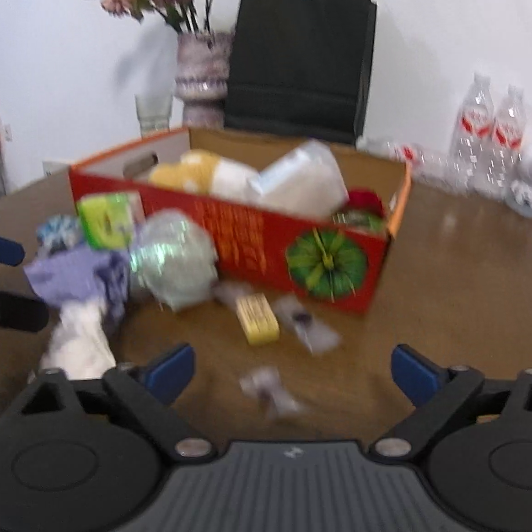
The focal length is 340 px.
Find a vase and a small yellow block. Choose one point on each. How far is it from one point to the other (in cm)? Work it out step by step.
Vase: at (203, 54), depth ≈ 55.7 cm
Small yellow block: at (254, 312), depth ≈ 23.3 cm
Difference in the image plane ≈ 47.6 cm
Depth difference = 55.7 - 23.3 = 32.4 cm
Distance = √(difference in the image plane² + depth difference²) = √(47.6² + 32.4²) = 57.6 cm
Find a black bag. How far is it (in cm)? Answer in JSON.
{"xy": [302, 50], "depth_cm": 50.7}
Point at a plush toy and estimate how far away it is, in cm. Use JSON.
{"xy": [201, 171], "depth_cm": 36.2}
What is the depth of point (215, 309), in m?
0.249
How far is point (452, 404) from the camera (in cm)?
7.0
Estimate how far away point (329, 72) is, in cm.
50.9
